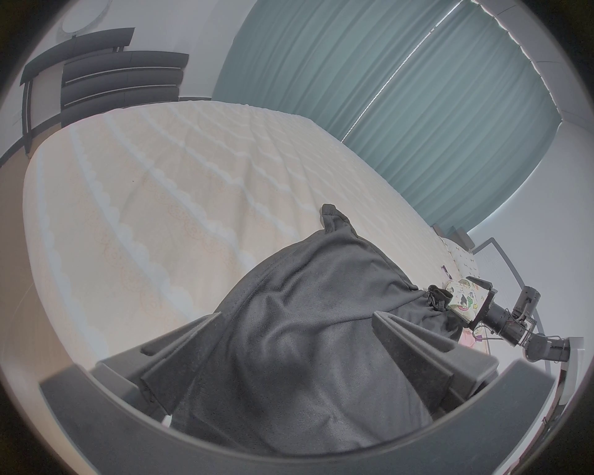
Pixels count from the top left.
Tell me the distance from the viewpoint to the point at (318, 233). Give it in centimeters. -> It's about 24.0 cm away.
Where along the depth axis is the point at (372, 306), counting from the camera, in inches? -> Estimated at 8.1 in.
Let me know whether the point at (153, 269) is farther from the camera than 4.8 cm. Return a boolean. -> True
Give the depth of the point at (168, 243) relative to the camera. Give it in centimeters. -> 12.5 cm from the camera.
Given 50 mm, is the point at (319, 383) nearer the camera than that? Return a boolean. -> False
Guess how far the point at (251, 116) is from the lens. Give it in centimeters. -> The depth is 44.8 cm.
